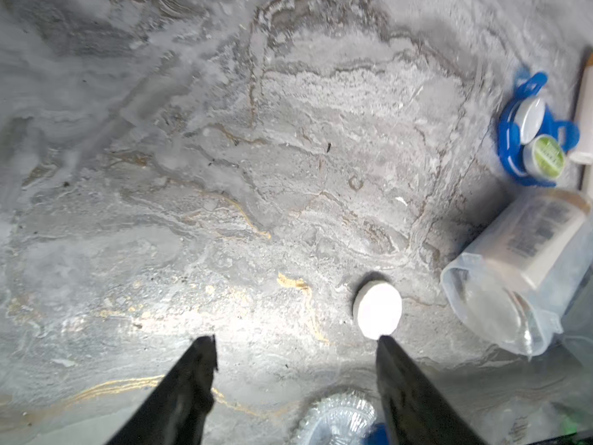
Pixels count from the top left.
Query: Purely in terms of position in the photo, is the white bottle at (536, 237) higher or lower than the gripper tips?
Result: Higher
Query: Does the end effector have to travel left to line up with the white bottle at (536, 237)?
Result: No
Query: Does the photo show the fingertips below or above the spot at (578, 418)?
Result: Above
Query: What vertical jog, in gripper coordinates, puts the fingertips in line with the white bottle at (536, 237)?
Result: 0.044 m down
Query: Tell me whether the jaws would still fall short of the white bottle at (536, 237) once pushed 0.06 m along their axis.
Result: Yes
